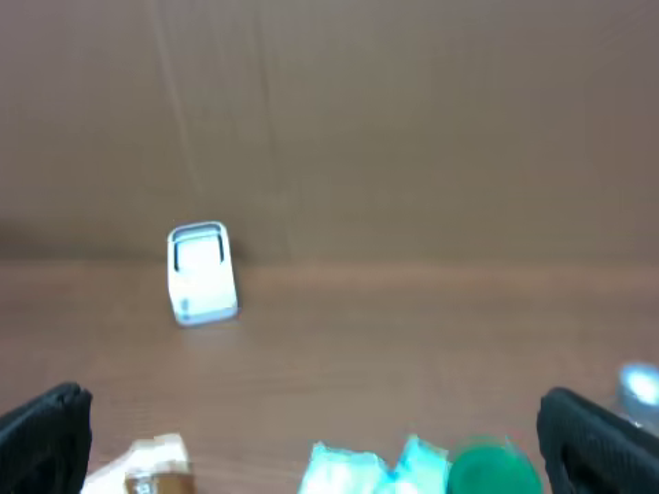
end effector approach offset of the teal packets @ (350, 471) = 0.20 meters.
required lateral move for the teal packets @ (350, 471) = Right.
